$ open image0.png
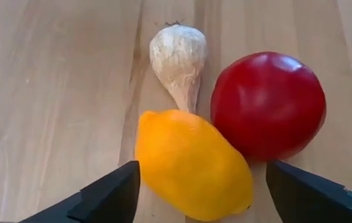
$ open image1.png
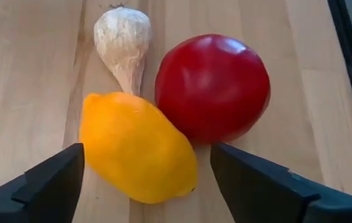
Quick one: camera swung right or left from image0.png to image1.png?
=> right
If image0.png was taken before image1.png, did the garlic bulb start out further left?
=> no
